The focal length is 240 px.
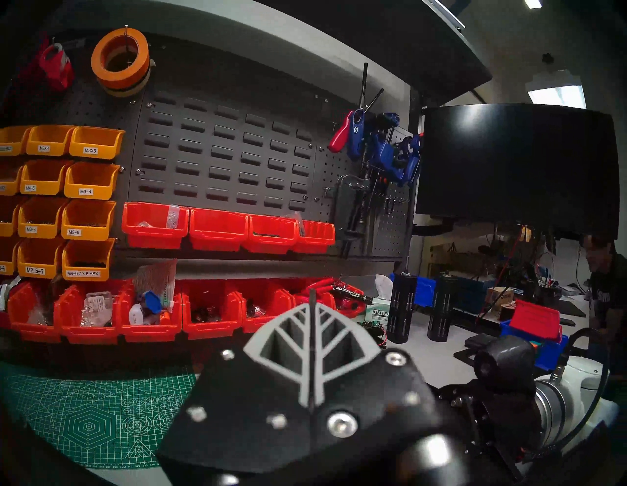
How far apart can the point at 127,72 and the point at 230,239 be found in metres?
0.361

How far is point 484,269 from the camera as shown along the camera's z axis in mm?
1101

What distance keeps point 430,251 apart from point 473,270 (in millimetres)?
237

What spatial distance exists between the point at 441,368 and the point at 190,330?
571mm

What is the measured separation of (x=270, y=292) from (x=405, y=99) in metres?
0.971

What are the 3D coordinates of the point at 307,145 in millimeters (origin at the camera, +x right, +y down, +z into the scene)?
(-14, -286, 676)

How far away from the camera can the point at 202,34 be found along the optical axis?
1.835 ft

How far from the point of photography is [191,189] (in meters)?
0.529

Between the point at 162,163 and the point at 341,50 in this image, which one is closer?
the point at 162,163

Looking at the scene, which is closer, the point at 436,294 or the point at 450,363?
the point at 450,363

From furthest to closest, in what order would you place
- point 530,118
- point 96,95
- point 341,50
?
point 341,50
point 530,118
point 96,95

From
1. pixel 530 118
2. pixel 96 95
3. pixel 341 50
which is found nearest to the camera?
pixel 96 95

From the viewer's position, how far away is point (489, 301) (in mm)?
926

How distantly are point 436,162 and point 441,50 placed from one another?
0.346 meters

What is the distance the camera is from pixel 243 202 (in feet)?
1.967

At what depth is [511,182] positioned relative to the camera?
23.01 inches

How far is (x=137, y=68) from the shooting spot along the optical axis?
34.2 cm

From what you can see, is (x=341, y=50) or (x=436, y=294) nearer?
(x=436, y=294)

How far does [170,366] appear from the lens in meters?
0.437

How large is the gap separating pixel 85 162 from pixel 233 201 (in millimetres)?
327

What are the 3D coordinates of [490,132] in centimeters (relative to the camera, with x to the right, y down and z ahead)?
(51.9, -32.5, 61.2)

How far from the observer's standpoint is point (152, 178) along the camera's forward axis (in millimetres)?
484

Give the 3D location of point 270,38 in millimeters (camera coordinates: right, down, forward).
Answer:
(-133, -651, 662)
